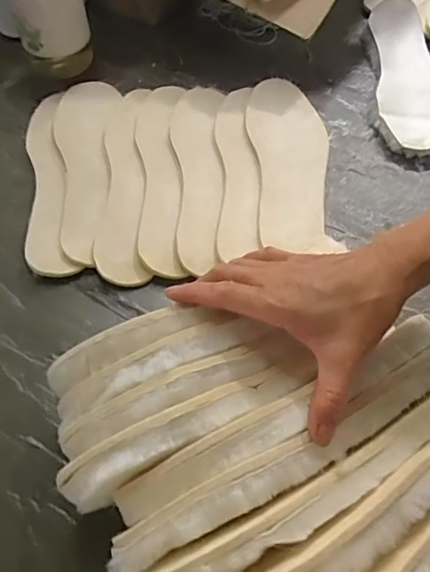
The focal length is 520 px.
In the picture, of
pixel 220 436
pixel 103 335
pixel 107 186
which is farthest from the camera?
pixel 107 186

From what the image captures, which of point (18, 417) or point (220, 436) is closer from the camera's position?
point (220, 436)

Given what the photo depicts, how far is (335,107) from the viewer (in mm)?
591

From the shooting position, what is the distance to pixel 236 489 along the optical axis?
12.01 inches

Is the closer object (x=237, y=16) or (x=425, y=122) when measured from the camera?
(x=425, y=122)

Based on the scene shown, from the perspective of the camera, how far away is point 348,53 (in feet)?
2.12

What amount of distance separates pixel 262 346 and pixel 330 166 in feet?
0.87

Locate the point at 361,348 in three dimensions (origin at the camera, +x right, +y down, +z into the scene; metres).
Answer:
(0.089, 0.038, 0.316)

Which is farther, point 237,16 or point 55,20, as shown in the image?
point 237,16

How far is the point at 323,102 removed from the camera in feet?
1.96

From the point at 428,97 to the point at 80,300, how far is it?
0.45m

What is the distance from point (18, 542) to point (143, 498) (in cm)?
11.4

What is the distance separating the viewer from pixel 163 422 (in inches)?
12.82

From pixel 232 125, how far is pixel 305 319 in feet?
1.03

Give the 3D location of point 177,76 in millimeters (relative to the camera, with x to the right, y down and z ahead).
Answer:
(-47, -258, 626)

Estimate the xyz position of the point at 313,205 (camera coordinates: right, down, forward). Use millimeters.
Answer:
(100, -81, 518)

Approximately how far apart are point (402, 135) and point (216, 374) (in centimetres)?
35.8

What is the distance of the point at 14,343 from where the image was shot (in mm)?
451

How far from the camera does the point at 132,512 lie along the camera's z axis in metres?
0.33

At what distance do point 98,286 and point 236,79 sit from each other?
1.070ft

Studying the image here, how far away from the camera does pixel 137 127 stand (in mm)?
562

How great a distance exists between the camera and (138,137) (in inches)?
22.03

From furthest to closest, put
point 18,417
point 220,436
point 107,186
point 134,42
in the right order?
point 134,42 > point 107,186 > point 18,417 > point 220,436
